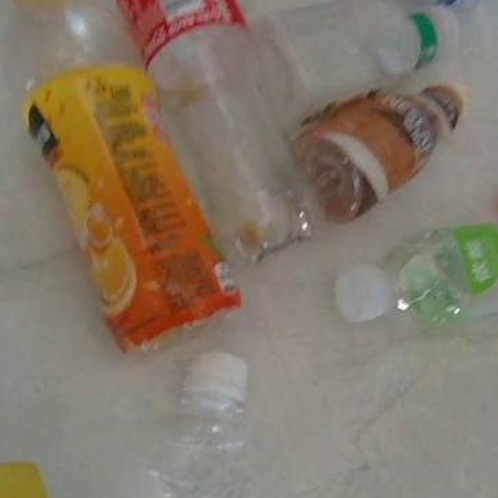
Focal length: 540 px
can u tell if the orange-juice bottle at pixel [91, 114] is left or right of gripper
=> Horizontally, the orange-juice bottle at pixel [91, 114] is offset from the gripper to the left.
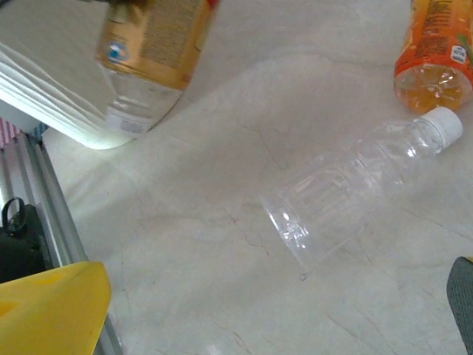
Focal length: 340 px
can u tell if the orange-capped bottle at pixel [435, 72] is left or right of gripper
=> Horizontally, the orange-capped bottle at pixel [435, 72] is offset from the gripper to the right.
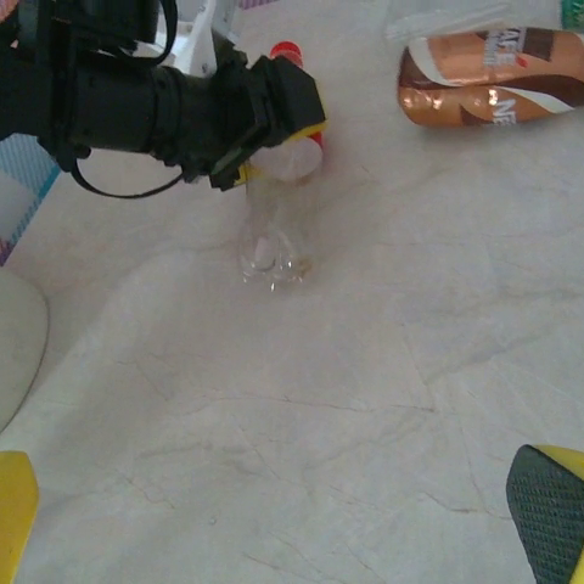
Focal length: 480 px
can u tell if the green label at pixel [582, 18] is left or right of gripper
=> Horizontally, the green label at pixel [582, 18] is offset from the gripper to the right.
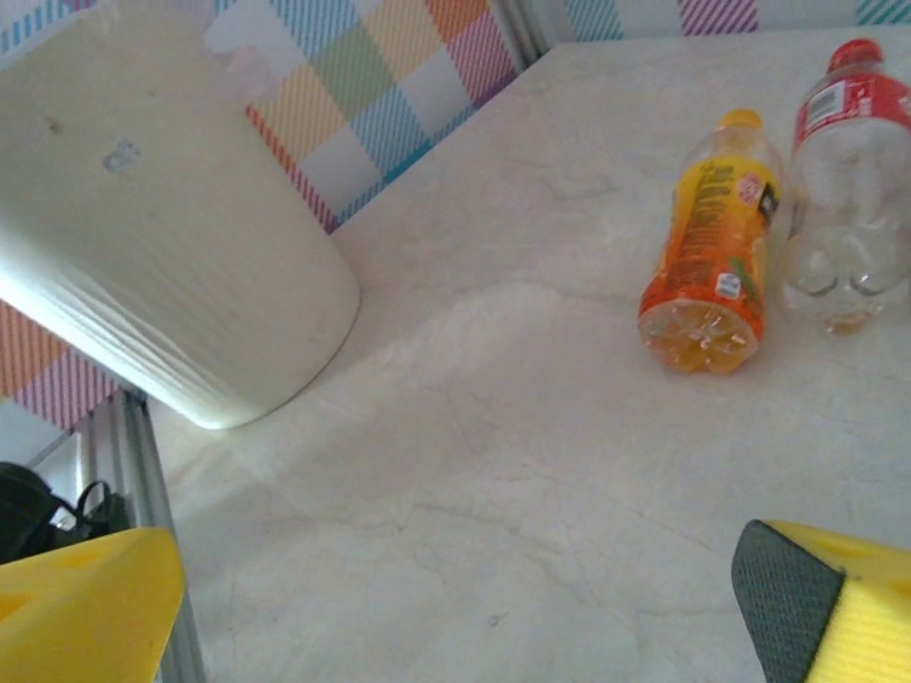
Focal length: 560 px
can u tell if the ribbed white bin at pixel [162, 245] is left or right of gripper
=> Horizontally, the ribbed white bin at pixel [162, 245] is offset from the gripper to the left.
